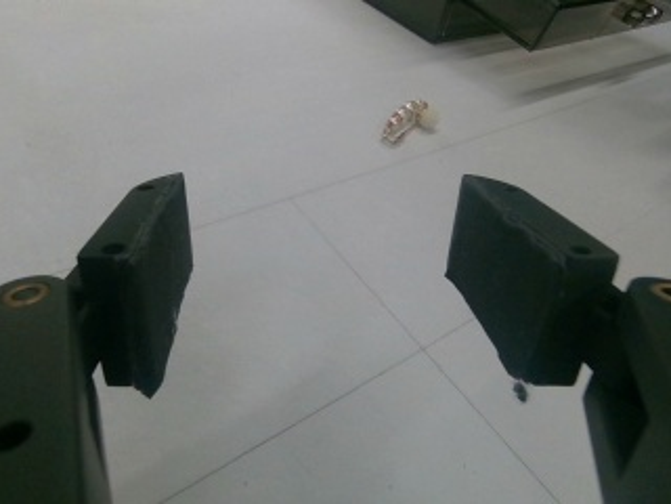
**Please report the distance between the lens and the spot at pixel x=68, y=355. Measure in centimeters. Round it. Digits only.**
6

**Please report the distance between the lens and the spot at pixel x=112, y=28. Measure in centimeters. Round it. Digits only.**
31

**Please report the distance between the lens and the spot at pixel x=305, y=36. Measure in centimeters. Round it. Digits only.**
35

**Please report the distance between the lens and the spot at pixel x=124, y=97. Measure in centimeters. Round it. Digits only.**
25

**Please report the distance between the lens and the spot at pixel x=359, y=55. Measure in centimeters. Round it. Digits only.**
34

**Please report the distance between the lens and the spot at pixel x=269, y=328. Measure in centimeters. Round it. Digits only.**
17

